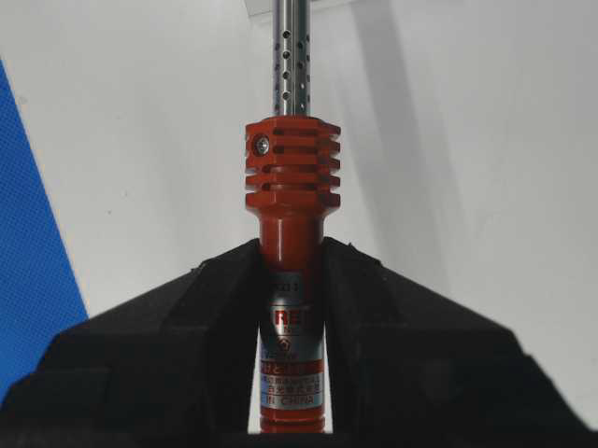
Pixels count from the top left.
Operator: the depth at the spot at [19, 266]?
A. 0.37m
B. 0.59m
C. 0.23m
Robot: C.
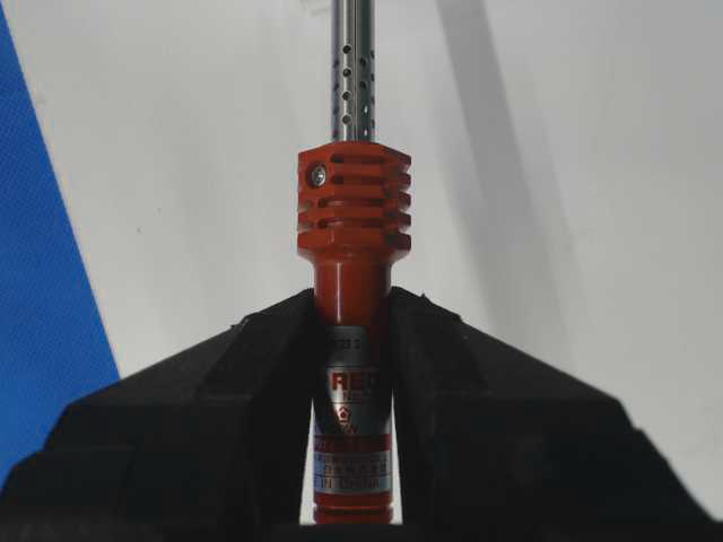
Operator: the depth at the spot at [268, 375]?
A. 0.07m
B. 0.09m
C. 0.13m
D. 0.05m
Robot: B.
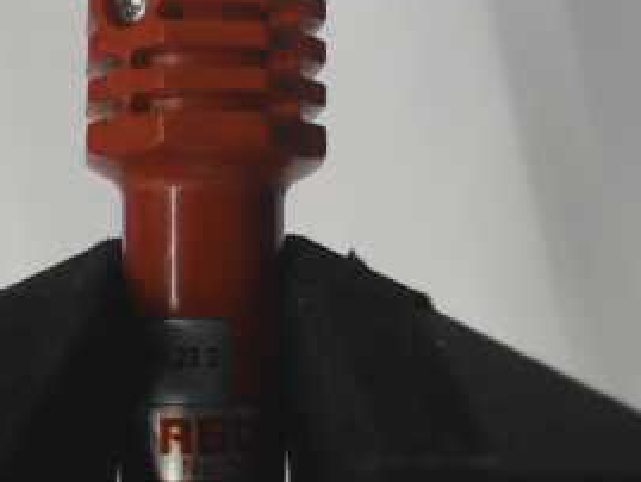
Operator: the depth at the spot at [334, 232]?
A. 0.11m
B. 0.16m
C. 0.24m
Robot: C.
